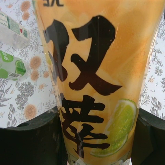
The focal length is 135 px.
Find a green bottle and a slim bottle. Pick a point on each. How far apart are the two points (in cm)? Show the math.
Green bottle: at (5, 65), depth ≈ 32.6 cm
Slim bottle: at (9, 27), depth ≈ 35.3 cm
Gap across the image ≈ 10.3 cm
Depth gap = 35.3 - 32.6 = 2.7 cm
Distance = sqrt(gap across the image^2 + depth gap^2) = sqrt(10.3^2 + 2.7^2) = 10.6 cm
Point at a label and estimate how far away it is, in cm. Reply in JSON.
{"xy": [98, 68], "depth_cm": 5.9}
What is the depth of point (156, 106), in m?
0.307
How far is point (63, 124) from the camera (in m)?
0.086
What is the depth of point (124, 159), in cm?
9.9
